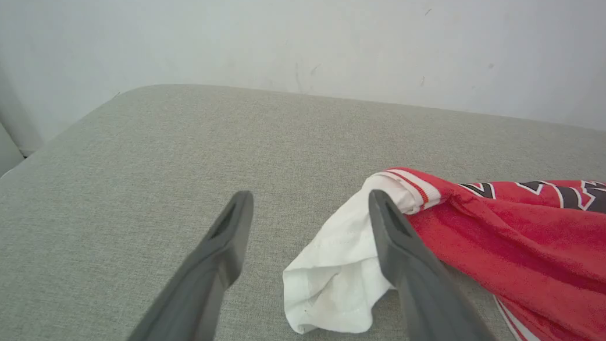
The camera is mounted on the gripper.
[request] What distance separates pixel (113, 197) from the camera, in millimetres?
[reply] 267 mm
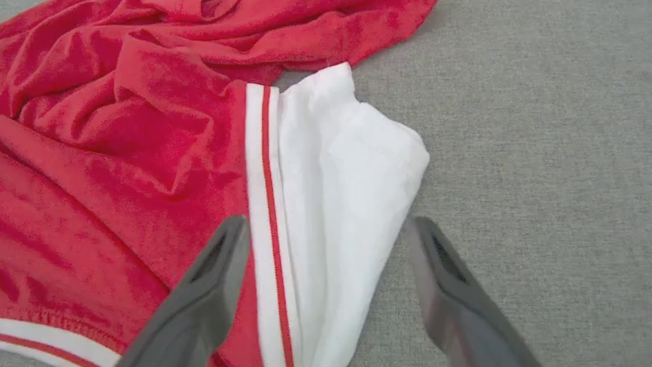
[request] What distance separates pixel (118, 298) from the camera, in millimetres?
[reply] 189 mm
